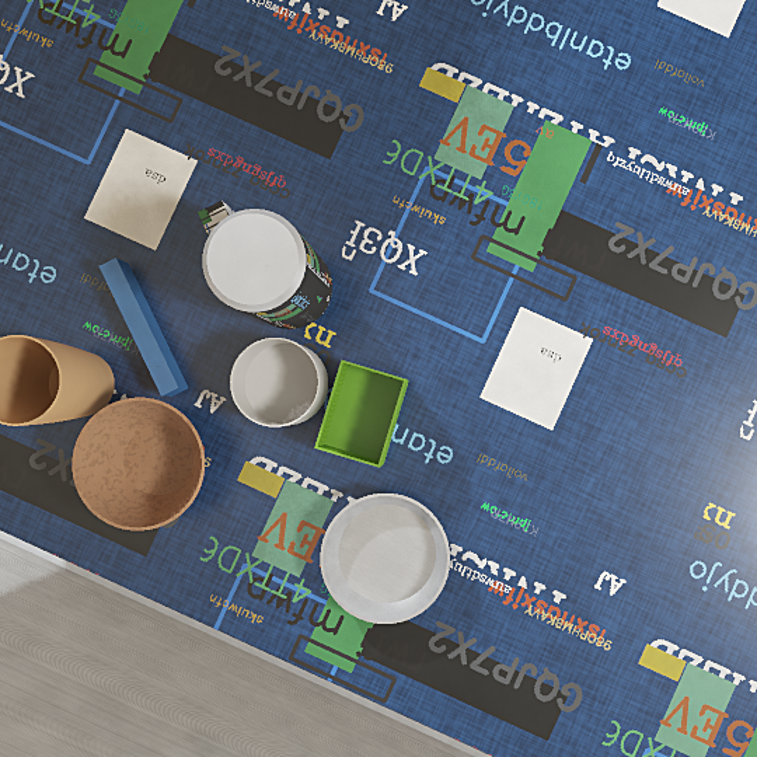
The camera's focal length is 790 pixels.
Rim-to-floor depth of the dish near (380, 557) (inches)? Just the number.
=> 0.8
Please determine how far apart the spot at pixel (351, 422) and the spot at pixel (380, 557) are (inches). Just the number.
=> 4.2
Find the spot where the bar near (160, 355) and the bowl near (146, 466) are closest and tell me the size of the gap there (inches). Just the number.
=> 0.4
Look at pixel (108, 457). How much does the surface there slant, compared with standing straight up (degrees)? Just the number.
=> 28
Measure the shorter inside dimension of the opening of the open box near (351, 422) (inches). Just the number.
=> 1.8
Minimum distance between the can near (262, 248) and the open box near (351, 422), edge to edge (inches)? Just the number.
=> 1.6
